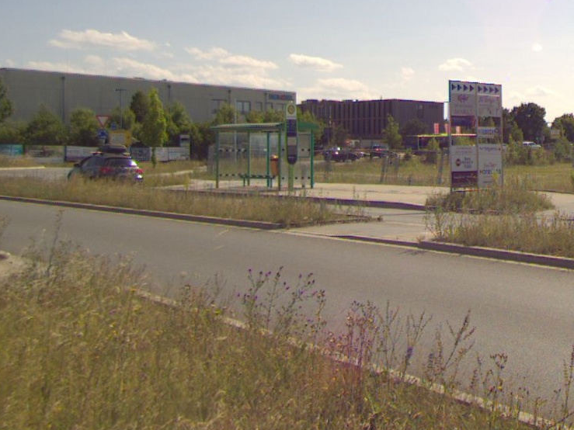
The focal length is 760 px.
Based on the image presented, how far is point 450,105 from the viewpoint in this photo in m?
21.0

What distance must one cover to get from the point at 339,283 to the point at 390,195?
13.7 m

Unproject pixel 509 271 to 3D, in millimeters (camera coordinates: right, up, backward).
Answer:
(2619, -663, -8830)

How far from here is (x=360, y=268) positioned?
386 inches

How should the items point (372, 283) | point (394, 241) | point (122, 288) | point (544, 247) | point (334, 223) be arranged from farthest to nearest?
1. point (334, 223)
2. point (394, 241)
3. point (544, 247)
4. point (372, 283)
5. point (122, 288)

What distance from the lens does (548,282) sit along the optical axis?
8.02m

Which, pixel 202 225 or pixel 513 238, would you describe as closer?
pixel 513 238

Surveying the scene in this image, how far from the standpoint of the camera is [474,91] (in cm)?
2135

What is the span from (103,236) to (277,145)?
52.3 feet

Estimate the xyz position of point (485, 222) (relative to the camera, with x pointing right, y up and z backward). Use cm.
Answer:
(302, -13, -1148)

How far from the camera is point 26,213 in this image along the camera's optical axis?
782 inches

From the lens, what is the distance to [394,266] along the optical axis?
31.5ft

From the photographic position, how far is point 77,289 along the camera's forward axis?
295 inches

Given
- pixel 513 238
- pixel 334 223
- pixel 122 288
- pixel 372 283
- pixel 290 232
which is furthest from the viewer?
pixel 334 223

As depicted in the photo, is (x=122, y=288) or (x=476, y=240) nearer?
(x=122, y=288)

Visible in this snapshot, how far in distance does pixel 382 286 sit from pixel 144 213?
432 inches

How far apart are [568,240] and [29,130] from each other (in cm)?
8332

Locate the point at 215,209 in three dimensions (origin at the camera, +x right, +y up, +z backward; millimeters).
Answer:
(-1462, 130, -17400)

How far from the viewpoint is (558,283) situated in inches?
315

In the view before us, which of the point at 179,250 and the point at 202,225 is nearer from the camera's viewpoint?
the point at 179,250

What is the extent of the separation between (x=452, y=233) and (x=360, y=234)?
181 cm

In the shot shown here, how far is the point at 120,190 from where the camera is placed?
2198cm

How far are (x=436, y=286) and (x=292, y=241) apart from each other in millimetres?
4356
